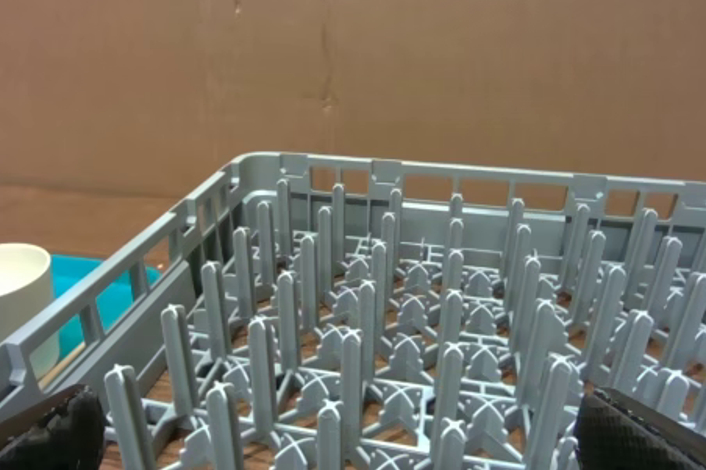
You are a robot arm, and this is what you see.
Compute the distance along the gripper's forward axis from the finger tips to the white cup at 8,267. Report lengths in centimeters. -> About 22 cm
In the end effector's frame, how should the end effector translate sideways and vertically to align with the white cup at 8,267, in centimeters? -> 22 cm left and 9 cm down
